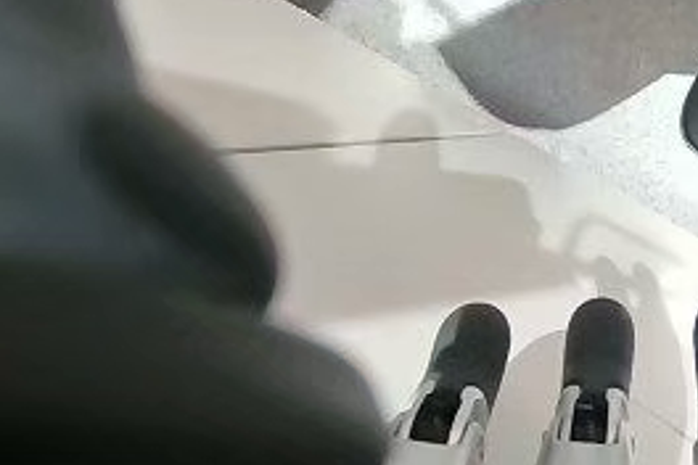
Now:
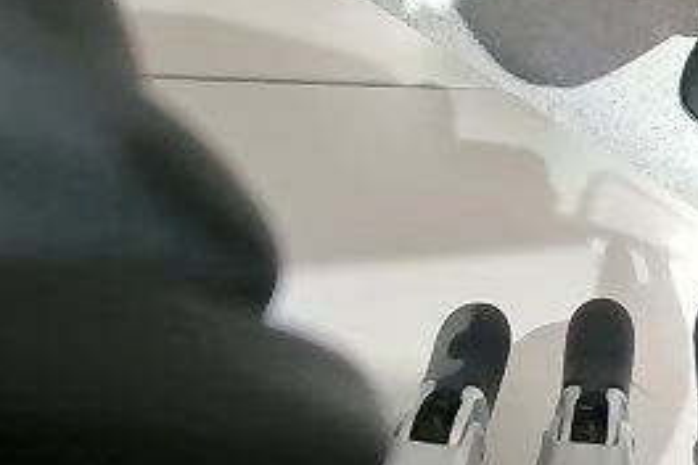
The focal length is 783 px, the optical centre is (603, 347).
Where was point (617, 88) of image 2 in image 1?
[619, 126]
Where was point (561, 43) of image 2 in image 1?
[561, 83]
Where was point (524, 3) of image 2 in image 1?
[520, 45]
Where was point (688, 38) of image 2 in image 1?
[687, 75]
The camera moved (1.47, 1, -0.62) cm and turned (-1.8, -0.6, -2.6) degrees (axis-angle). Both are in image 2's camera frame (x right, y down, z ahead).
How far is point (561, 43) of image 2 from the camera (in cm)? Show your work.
Match in image 1: (561, 83)
Lens distortion: small
Corrected for the turn = (561, 83) rotated by (1.8, 0.6, 2.6) degrees = (581, 54)
Shift in x = 581 − 561 = 20 px
Pixels from centre = 581 − 603 = -22 px
Depth = (focal length × move right − pixels from centre × move ahead) ÷ shift = (783 × 1.47 − (-22) × (-0.62)) ÷ 20 = (1151.01 − 13.64) ÷ 20 = 1137.37 ÷ 20 = 56.9 cm
